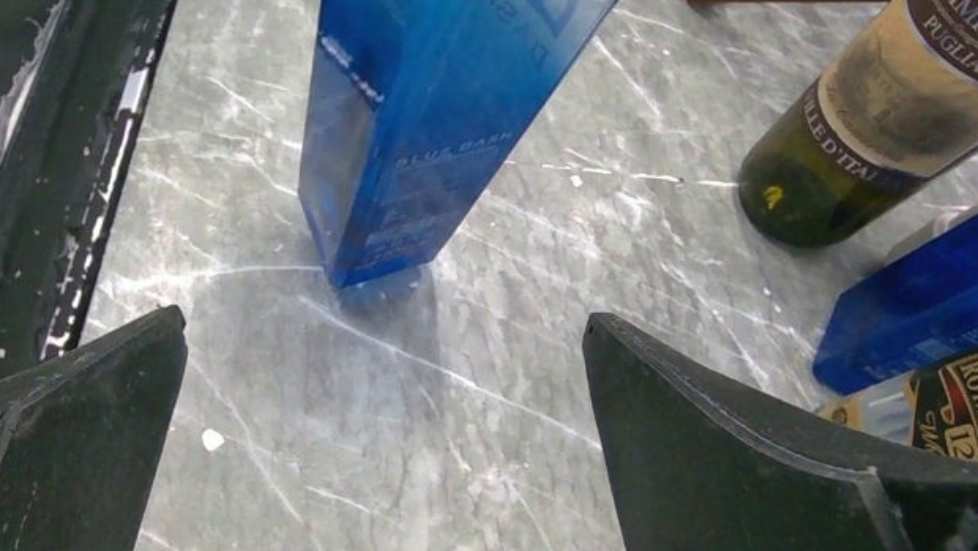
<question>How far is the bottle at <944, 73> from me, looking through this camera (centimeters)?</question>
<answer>27.2 centimeters</answer>
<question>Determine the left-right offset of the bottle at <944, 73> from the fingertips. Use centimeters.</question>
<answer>22.1 centimeters right</answer>
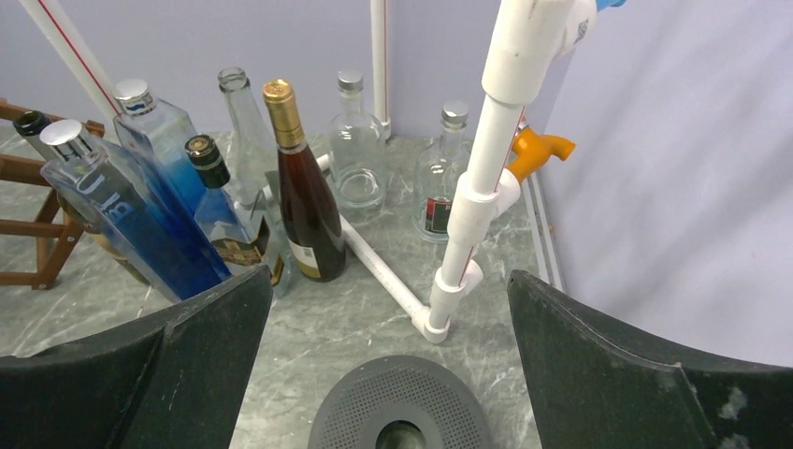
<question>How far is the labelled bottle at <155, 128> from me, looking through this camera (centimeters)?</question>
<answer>40.9 centimeters</answer>
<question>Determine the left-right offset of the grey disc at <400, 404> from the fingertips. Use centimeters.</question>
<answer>0.2 centimeters right</answer>
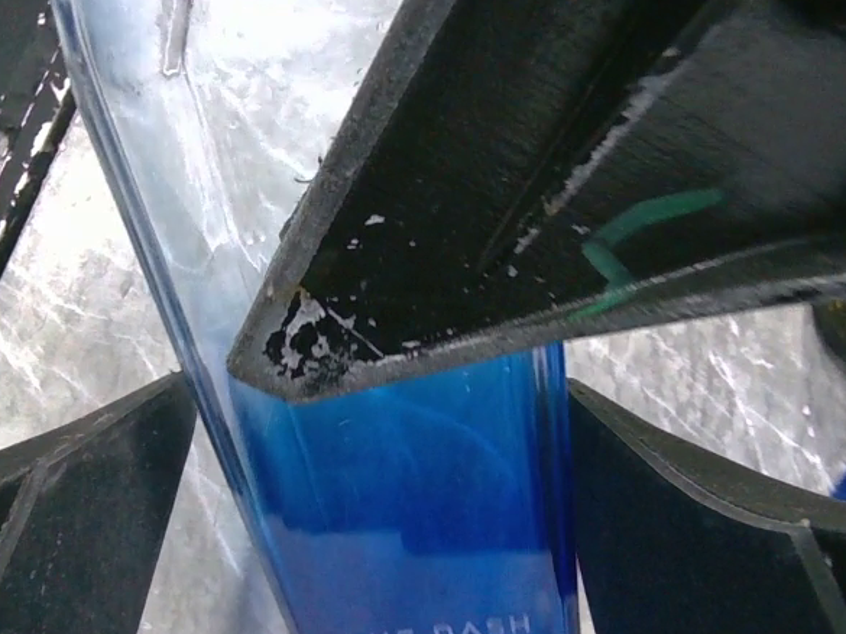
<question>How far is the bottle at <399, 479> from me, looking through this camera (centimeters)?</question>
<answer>11.1 centimeters</answer>
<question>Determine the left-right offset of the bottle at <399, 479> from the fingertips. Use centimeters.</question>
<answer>0.7 centimeters right</answer>
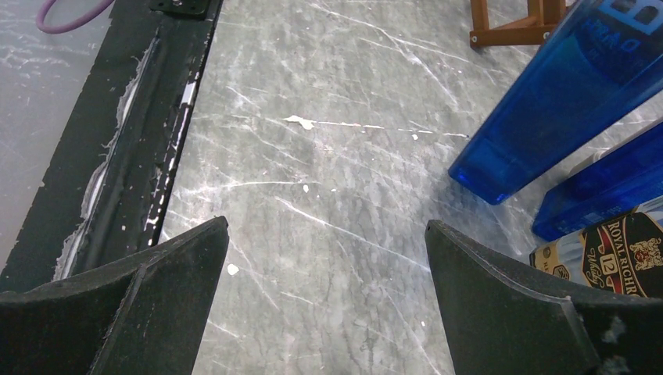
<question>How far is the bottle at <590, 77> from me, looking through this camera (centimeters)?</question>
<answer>20.6 centimeters</answer>
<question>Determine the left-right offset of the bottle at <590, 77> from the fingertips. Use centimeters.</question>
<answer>16.1 centimeters right</answer>
